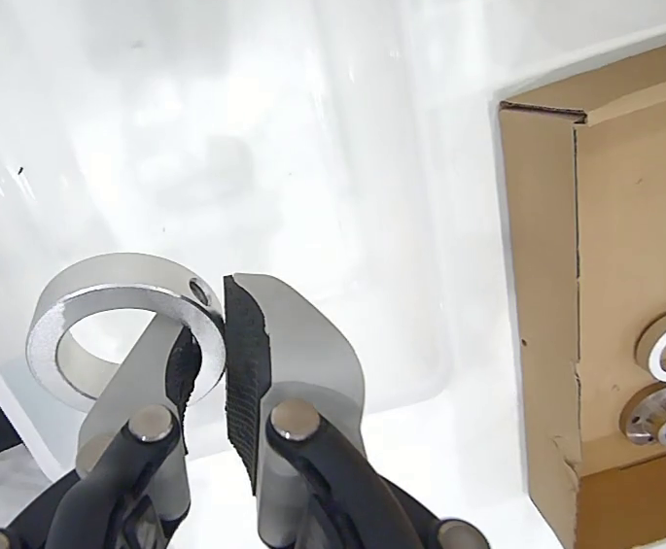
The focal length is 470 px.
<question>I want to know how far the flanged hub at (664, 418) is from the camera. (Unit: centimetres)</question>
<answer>35.9 cm</answer>
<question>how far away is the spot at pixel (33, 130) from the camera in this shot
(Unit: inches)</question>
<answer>8.8 in</answer>
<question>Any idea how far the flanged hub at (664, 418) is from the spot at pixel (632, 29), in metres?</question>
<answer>0.263 m</answer>
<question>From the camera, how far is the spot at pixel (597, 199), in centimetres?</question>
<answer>29.8 cm</answer>
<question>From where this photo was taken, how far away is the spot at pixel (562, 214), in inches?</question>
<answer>9.3 in</answer>
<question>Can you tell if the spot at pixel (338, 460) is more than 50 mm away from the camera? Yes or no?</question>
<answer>yes</answer>
